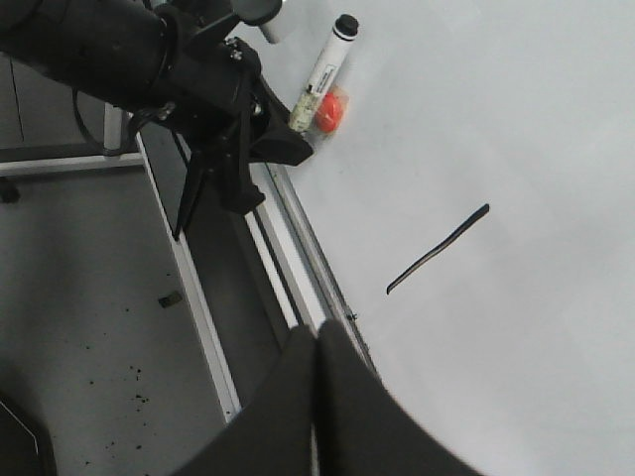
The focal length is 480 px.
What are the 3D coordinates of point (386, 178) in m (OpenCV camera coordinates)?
(0.041, -0.031, 0.309)

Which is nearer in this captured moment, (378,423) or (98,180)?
(378,423)

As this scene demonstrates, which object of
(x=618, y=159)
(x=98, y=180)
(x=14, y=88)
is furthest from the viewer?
(x=98, y=180)

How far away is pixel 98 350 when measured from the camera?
1075 millimetres

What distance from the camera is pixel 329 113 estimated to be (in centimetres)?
33.2

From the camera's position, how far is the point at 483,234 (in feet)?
0.82

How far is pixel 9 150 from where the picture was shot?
1.12 meters

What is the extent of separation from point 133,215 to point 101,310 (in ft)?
0.90

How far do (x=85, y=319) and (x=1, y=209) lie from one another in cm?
35.1

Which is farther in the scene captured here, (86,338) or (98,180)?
(98,180)

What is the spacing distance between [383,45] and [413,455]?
0.27m

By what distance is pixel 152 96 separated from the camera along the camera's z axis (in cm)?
26.3

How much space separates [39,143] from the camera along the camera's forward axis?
1.15 meters

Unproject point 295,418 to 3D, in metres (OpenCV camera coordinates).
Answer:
(-0.004, 0.029, 0.073)

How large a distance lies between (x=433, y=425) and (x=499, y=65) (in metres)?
0.22

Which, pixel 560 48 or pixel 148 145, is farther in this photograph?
pixel 148 145

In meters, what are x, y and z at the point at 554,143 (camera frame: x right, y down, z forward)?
(0.100, -0.036, 0.210)

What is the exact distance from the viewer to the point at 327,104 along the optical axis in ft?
1.08

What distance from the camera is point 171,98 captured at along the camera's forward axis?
10.53 inches

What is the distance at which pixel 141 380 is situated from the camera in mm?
1072

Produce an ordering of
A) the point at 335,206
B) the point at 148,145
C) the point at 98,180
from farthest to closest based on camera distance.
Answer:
1. the point at 98,180
2. the point at 148,145
3. the point at 335,206

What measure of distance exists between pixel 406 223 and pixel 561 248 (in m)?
0.10

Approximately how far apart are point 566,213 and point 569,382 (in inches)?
3.04
